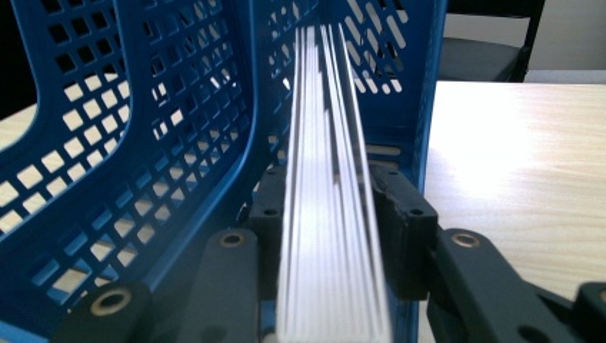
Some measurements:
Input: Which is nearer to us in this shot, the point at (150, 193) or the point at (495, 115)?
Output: the point at (150, 193)
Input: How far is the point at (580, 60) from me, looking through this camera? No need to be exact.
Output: 49 inches
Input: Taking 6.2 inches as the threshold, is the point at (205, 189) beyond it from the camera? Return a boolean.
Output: true
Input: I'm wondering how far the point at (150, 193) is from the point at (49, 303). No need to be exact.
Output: 3 inches
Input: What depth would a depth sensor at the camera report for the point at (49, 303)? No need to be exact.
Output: 6 inches
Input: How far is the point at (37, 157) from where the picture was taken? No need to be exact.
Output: 9 inches
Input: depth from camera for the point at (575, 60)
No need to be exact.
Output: 49 inches
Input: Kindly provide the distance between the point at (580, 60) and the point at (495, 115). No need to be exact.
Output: 53 inches
